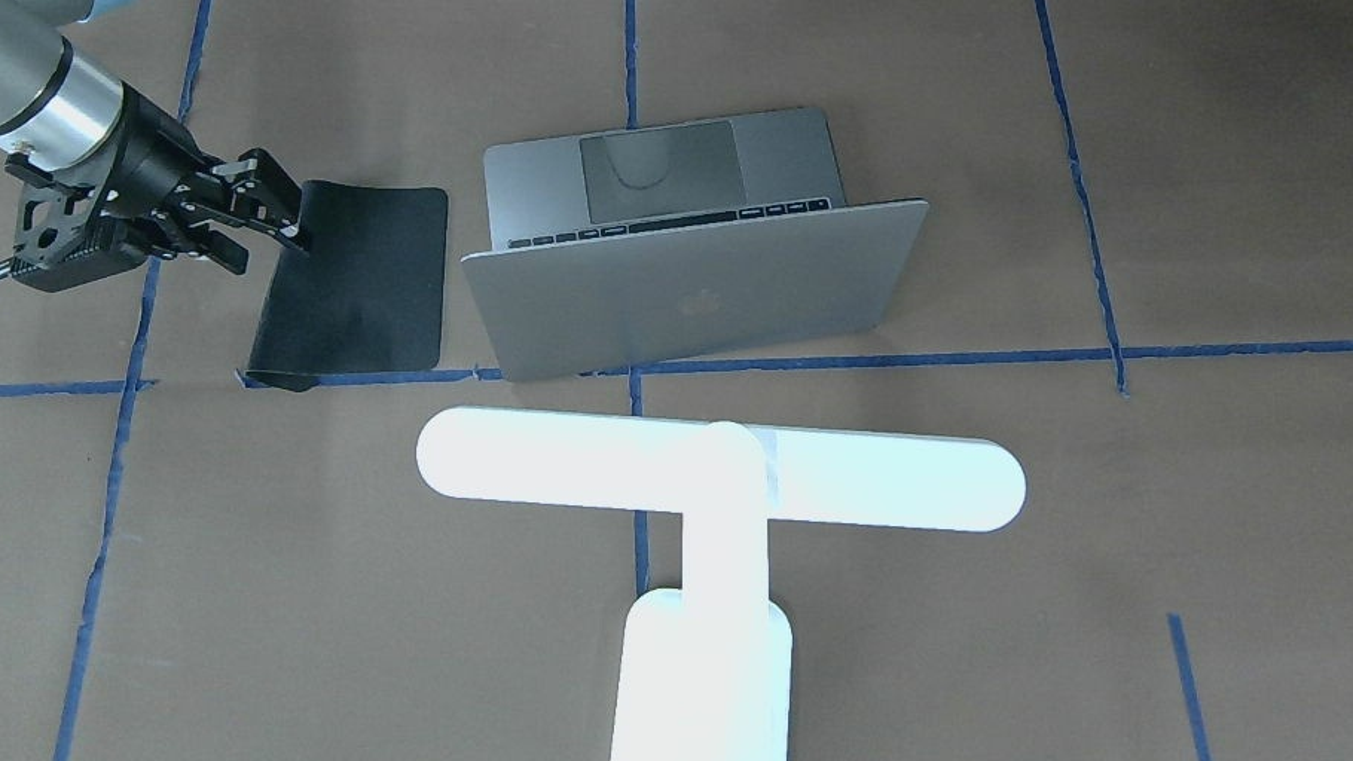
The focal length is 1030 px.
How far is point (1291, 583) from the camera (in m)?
0.79
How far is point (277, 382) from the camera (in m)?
0.81
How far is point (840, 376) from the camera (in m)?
0.84
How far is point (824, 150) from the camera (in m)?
0.92
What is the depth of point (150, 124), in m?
0.66
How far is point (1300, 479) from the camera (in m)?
0.82
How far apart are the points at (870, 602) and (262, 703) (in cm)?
44.3
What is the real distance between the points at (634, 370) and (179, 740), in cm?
41.0
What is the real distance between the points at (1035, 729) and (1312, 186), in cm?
54.6
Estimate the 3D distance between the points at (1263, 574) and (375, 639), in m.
0.67
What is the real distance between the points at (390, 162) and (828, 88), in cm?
40.2
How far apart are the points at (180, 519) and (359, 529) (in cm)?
13.4
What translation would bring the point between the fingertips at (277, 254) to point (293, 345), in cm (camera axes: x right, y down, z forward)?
0.4, 7.2, 2.1
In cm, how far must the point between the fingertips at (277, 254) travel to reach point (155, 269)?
13.8
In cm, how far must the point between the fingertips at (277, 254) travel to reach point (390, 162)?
14.5
